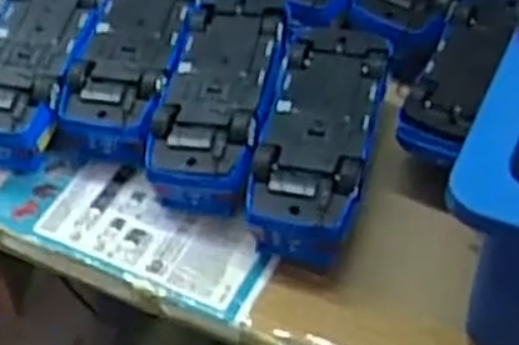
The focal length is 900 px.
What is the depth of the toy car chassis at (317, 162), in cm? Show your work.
Edge pixels: (341, 28), (289, 261)
Physical size: about 11.8 cm
Size in pixels = sqrt((341 - 289)^2 + (261 - 28)^2) = 239 px
Distance = focal length * physical size / size in pixels = 900 * 11.8 / 239 = 44.4 cm
